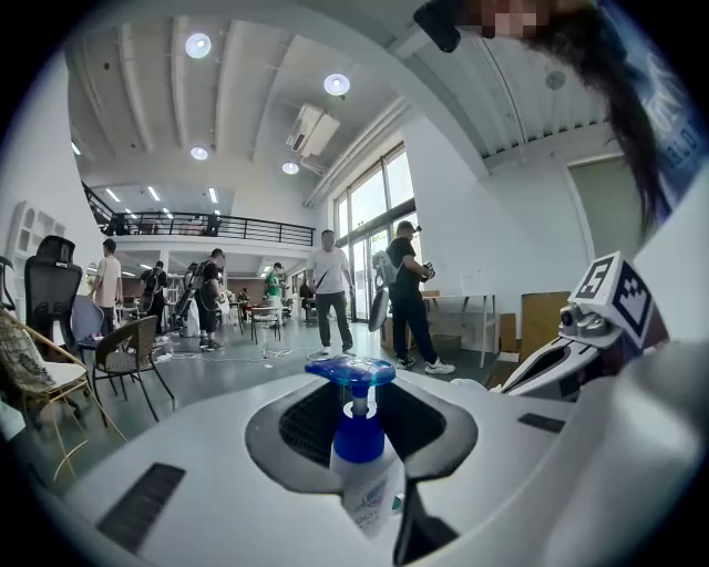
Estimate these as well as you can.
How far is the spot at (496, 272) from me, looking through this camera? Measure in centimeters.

182.8 centimeters

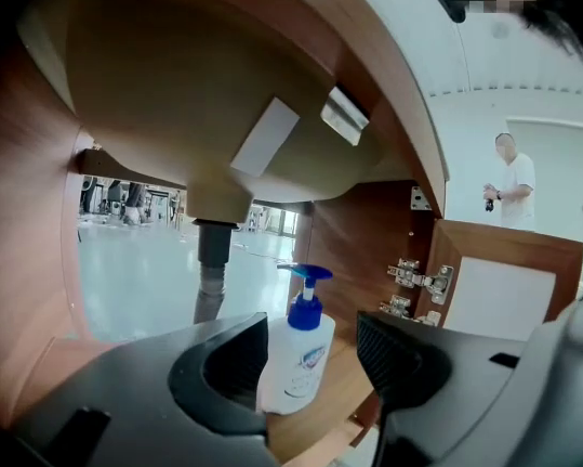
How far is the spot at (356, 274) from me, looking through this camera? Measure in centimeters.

34.1 centimeters

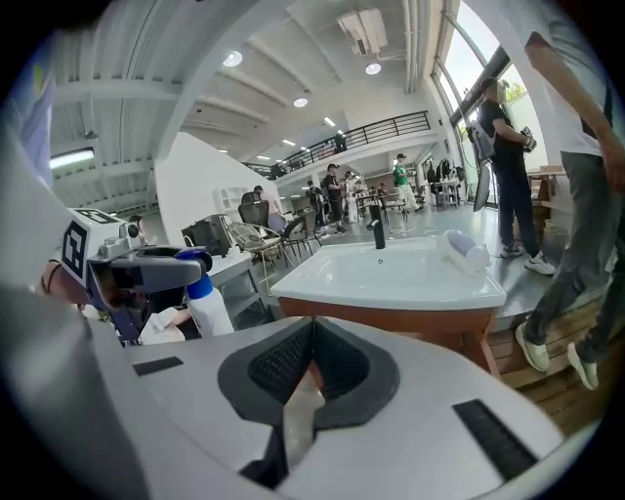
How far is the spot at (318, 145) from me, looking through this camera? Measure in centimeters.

617.5 centimeters

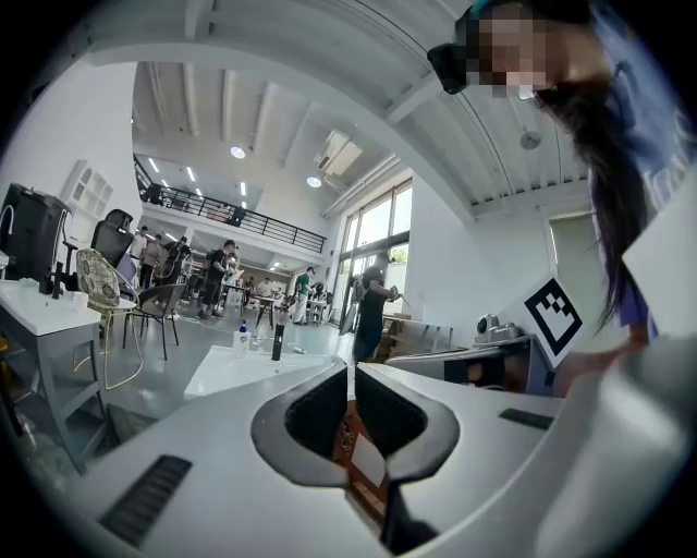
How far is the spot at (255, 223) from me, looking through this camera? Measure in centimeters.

569.9 centimeters

